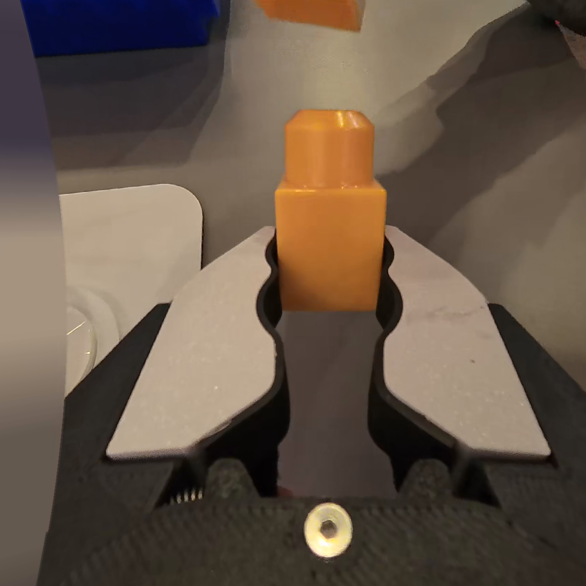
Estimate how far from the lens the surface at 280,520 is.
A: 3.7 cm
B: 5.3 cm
B: 5.3 cm
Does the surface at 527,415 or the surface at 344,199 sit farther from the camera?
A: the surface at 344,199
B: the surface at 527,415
A: the surface at 344,199
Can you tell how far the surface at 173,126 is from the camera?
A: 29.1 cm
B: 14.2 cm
A: 29.1 cm
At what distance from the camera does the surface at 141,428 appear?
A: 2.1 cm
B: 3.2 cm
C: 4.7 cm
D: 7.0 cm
D: 7.0 cm
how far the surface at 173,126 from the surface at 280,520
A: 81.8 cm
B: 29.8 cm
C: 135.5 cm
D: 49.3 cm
B: 29.8 cm
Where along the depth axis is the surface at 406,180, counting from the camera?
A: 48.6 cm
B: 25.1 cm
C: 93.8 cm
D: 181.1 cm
B: 25.1 cm
